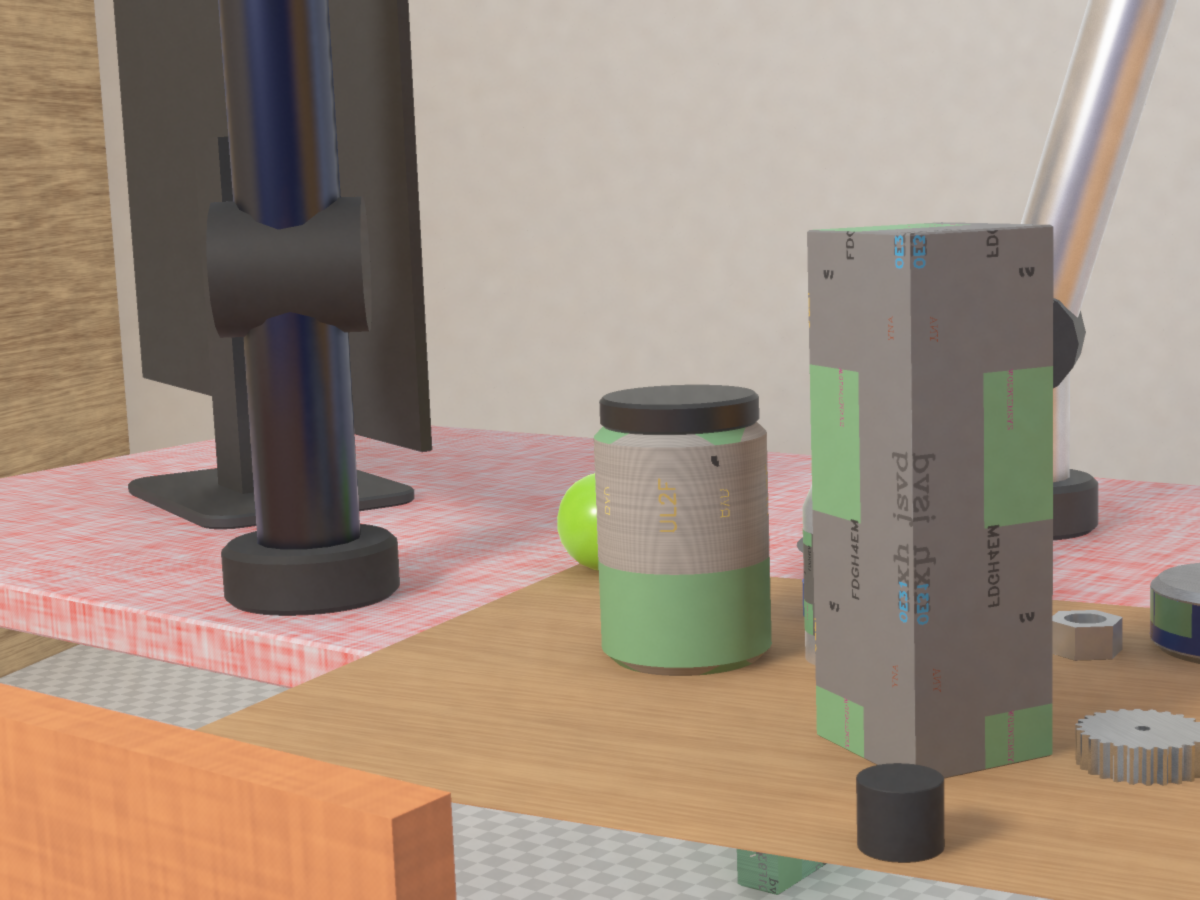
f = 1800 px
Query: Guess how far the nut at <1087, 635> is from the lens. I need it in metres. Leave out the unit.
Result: 0.882
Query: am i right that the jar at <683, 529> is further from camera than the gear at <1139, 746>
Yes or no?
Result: Yes.
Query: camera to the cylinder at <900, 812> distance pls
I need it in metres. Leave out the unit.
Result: 0.638
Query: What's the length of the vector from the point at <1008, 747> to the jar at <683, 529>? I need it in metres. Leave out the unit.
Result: 0.199
